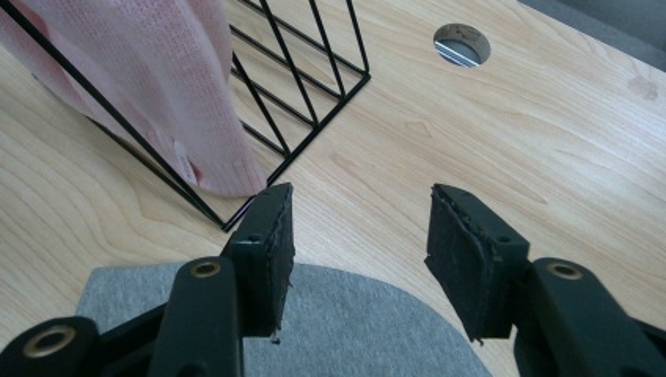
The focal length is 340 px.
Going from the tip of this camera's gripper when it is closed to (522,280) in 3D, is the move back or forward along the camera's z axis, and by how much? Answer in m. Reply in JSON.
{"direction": "back", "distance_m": 0.043}

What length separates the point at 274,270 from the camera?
7.5 centimetres

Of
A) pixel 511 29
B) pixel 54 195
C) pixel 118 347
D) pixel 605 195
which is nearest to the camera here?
pixel 118 347

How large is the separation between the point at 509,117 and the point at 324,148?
147mm

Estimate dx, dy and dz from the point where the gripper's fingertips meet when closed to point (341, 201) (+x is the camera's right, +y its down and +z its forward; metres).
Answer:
(-0.003, 0.002, 0.113)

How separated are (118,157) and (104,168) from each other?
11 mm

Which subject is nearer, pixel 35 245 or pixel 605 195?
pixel 35 245

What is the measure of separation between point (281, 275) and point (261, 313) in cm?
1.0

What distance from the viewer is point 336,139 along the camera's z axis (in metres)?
0.24

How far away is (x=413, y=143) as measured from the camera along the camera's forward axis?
0.811 ft

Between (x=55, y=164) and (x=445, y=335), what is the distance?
0.27 m

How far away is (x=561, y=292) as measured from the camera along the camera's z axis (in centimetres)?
6.0

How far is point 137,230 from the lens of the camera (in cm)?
20.9

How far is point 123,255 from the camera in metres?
0.20

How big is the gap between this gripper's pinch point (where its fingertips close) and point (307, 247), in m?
0.11

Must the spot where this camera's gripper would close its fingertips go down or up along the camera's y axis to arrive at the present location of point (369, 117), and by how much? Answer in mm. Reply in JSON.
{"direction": "up", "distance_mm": 59}

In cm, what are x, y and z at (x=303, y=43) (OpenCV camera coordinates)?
(-2.3, -11.8, 27.7)

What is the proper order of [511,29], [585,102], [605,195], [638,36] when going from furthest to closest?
[638,36] → [511,29] → [585,102] → [605,195]

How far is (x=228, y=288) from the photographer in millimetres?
63

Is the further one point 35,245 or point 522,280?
point 35,245

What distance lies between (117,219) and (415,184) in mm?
193

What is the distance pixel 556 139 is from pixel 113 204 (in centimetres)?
31.5

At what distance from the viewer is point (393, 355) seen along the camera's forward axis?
0.613ft

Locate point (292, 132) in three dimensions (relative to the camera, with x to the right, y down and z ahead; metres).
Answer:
(-0.028, -0.040, 0.244)

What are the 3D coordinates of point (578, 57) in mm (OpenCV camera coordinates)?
(214, -113, 293)

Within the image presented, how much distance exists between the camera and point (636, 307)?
0.21 meters
